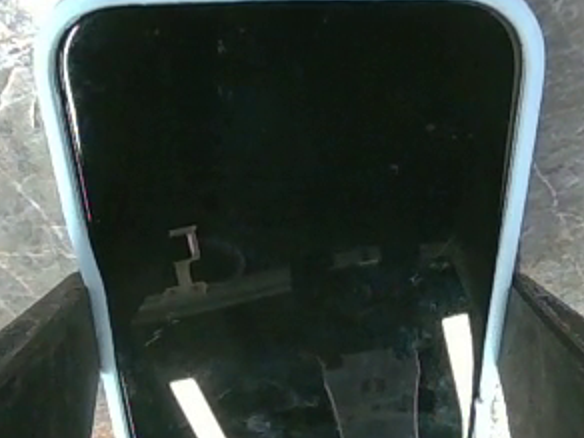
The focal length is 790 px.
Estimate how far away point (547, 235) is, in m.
0.144
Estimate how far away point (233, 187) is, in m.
0.126
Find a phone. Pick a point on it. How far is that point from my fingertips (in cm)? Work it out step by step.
Where the fingertips would meet: pixel (306, 293), depth ≈ 14.9 cm
Phone: pixel (291, 143), depth ≈ 12.2 cm
Forward = object depth - fingertip depth = 12.2 - 14.9 = -2.7 cm
Right of the fingertips ≈ -0.2 cm
Down from the fingertips ≈ -2.7 cm
Distance = √(forward² + right² + down²) = √((-2.7)² + (-0.2)² + (-2.7)²) = 3.8 cm
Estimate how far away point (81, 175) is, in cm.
12.4
